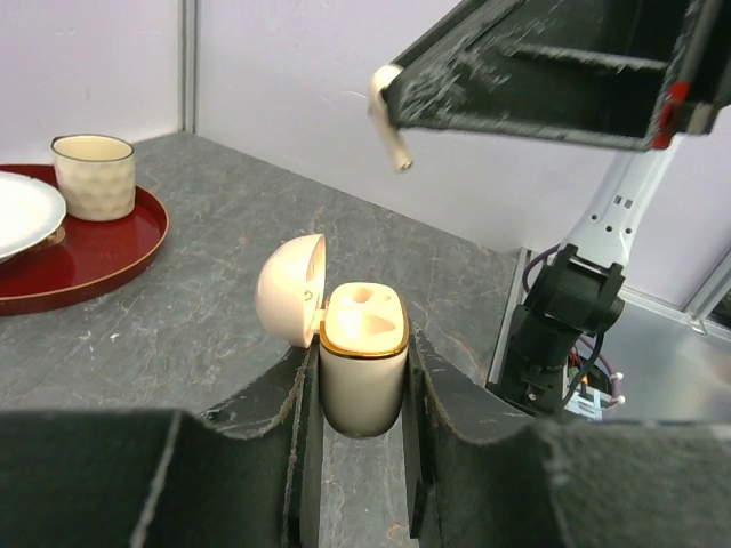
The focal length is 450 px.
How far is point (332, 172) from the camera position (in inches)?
33.98

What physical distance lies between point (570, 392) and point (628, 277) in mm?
394

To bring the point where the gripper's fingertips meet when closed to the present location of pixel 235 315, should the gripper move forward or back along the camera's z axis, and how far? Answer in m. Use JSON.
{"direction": "forward", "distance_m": 0.345}

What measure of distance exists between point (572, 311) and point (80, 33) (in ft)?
2.603

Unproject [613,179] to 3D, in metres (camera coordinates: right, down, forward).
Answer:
(0.241, -0.096, 0.441)

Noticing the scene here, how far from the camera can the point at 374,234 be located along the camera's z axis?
722 mm

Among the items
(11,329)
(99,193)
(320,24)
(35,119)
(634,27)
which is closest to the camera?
(634,27)

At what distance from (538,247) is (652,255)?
17.8 centimetres

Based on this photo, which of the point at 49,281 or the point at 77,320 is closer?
the point at 77,320

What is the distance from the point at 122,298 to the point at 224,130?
54.7 cm

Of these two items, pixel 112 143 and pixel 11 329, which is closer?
pixel 11 329

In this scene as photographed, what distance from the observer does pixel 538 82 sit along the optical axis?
133 millimetres

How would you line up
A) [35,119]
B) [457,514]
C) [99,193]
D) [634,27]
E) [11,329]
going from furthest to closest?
[35,119]
[99,193]
[11,329]
[634,27]
[457,514]

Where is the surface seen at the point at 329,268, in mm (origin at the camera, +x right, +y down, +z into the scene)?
(-58, -10, 612)

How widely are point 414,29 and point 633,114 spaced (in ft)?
2.187

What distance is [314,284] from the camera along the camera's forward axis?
118mm

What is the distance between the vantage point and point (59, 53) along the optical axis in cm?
65.5

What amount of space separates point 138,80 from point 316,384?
88.8 cm

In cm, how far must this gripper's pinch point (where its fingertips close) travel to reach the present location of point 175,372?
32.7

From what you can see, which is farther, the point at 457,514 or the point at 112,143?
the point at 112,143

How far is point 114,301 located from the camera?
1.535 ft

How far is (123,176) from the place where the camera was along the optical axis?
21.92 inches

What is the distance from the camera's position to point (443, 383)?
0.310 ft

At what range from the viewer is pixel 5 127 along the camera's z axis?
2.058 ft

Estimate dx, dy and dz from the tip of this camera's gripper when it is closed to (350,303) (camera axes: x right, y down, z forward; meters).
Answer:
(-0.004, -0.011, -0.024)

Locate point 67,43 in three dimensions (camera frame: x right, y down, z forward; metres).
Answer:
(-0.454, -0.347, 0.660)

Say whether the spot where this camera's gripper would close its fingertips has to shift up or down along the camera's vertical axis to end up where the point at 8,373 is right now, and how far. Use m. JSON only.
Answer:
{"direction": "down", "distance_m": 0.064}
